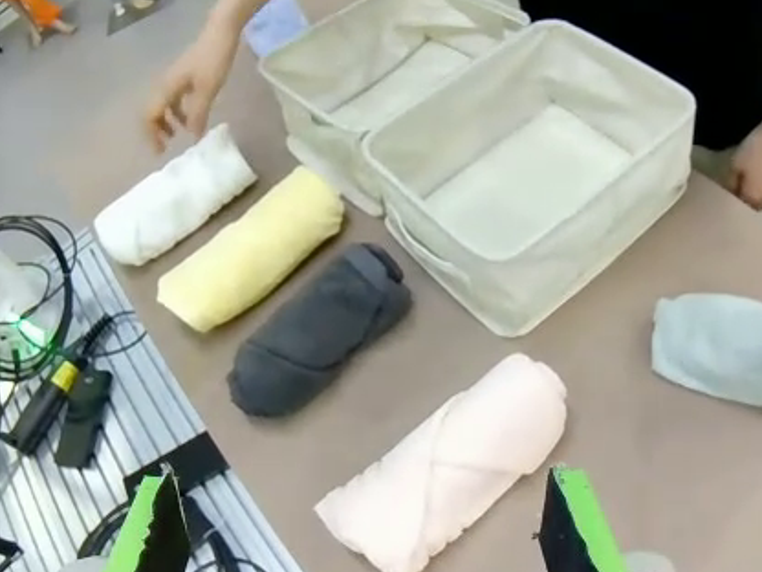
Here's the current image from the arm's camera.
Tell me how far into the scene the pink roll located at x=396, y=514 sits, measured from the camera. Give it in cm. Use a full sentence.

The pink roll located at x=396, y=514 has a depth from the camera of 50.6 centimeters.

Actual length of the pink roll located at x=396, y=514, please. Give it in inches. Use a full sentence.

In the real world, the longest dimension of the pink roll located at x=396, y=514 is about 8.6 inches.

